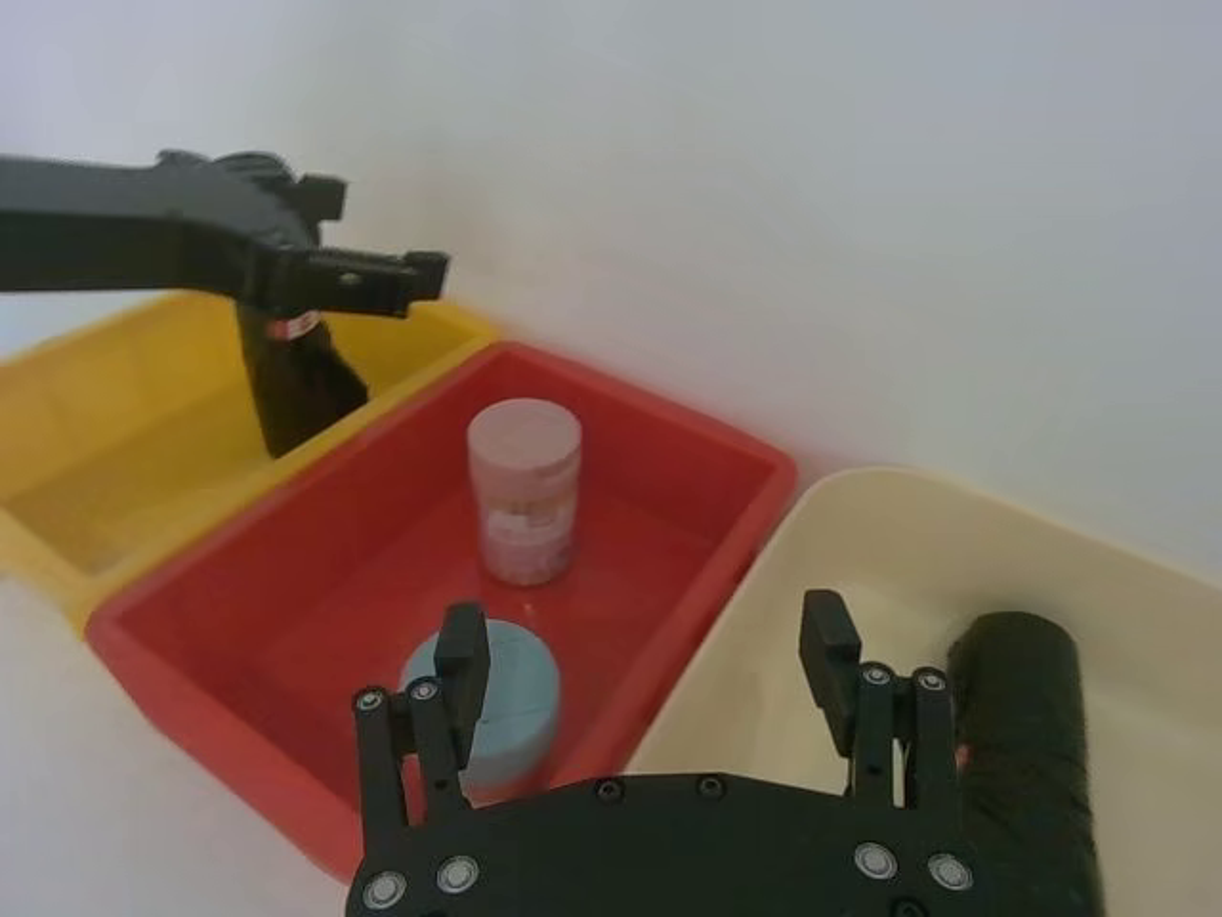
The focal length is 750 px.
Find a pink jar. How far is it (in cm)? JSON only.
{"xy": [524, 440], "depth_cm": 32.7}
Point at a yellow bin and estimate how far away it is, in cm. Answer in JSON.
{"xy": [128, 425], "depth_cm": 41.9}
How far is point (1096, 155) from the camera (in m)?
0.253
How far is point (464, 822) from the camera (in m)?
0.110
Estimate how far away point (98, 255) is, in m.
0.217
